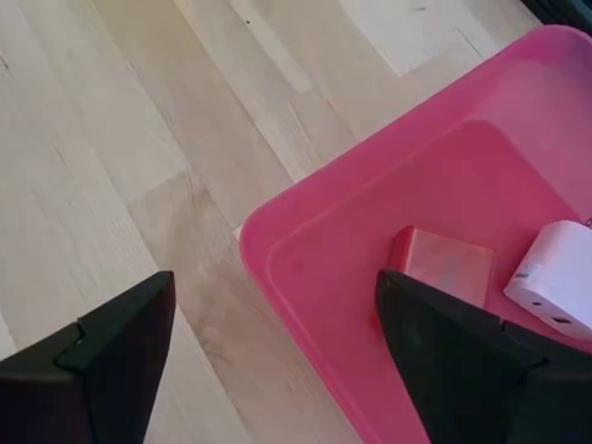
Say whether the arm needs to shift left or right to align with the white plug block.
right
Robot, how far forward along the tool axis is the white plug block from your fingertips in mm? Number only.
73
